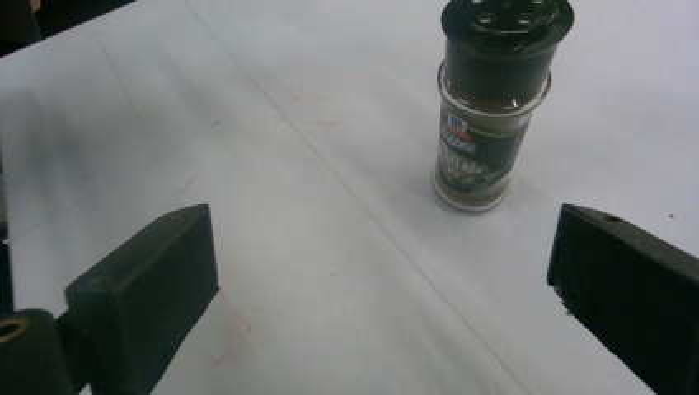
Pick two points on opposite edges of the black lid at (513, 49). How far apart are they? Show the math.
Physical size ~ 3.3 cm
Edge pixels: (447, 49), (554, 49)
Apparent size = 554 - 447 = 107 px
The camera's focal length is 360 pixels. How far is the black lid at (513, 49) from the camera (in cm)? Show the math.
Depth = focal length * physical size / apparent size = 360 * 3.3 / 107 = 11.1 cm
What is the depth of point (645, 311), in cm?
6.9
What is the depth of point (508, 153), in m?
0.155
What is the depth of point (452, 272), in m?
0.179
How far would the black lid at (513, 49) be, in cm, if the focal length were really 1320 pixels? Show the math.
Depth = focal length * physical size / apparent size = 1320 * 3.3 / 107 = 40.7 cm
